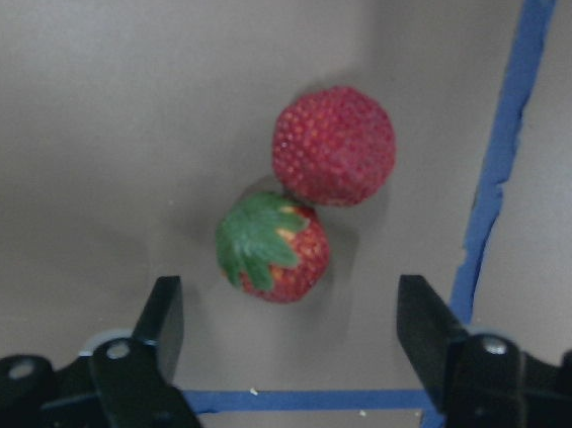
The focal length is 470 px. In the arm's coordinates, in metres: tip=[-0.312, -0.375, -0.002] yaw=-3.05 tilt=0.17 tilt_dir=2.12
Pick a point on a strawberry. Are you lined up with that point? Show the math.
Strawberry: pixel (271, 240)
Spot straight below the gripper: (289, 293)
Gap right in the image ~ -0.008 m
Gap up in the image ~ 0.034 m
Image right, in the arm's axes = (cos(yaw), sin(yaw)) = (cos(-3.05), sin(-3.05)) = (-0.996, -0.091)
Image up, in the arm's axes = (-sin(yaw), cos(yaw)) = (0.091, -0.996)
Move = gap right * image right + gap up * image up = -0.008 * (-0.996, -0.091) + 0.034 * (0.091, -0.996) = (0.011, -0.033) m
New position = tip + move = (-0.312, -0.375) + (0.011, -0.033) = (-0.301, -0.408) m
Length of the move = sqrt(0.011**2 + (-0.033)**2) = 0.035 m
Lined up (within 0.02 m)? 0.035 >= 0.02, so no
